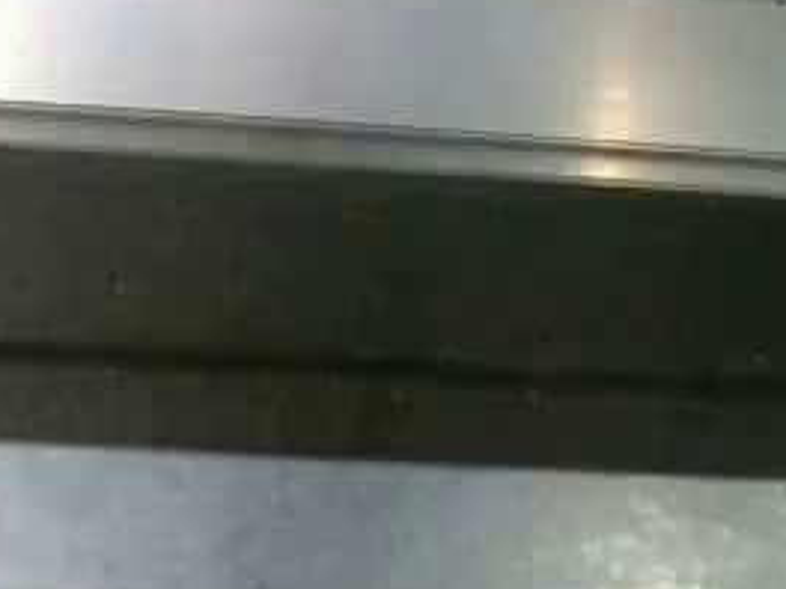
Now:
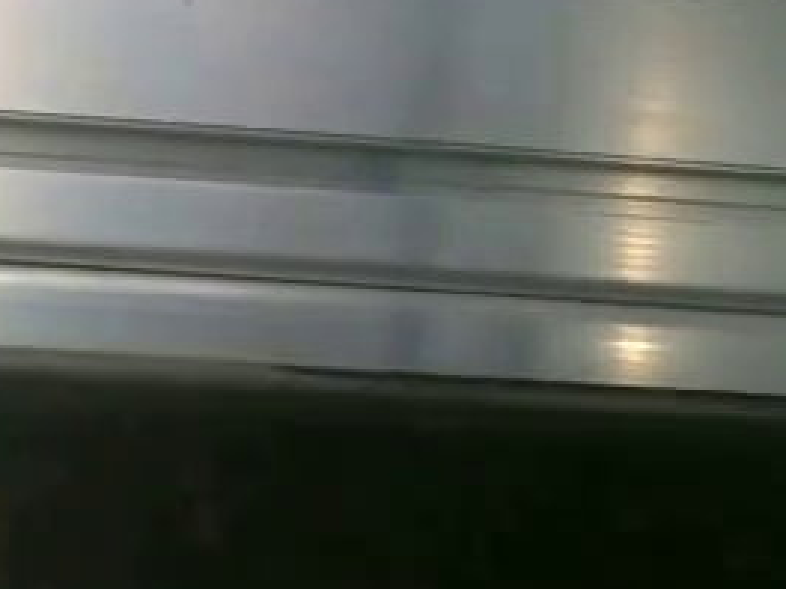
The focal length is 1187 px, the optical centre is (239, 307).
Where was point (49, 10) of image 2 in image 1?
[110, 14]
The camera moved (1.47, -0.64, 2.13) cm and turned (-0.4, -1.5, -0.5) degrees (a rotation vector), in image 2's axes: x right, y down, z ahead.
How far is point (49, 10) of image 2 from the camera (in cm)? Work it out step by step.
Match in image 1: (110, 14)
Lens distortion: small
With the camera's turn undone = (110, 14) rotated by (0.4, 1.5, 0.5) degrees = (144, 5)
Parallax in x = 144 - 49 = 95 px
Pixels from centre = 144 - 239 = -95 px
Depth = (focal length * move right - pixels from centre * move ahead) / parallax = (1187 * 1.47 - (-95) * 2.13) / 95 = (1744.89 - (-202.35)) / 95 = 1947.24 / 95 = 20.5 cm
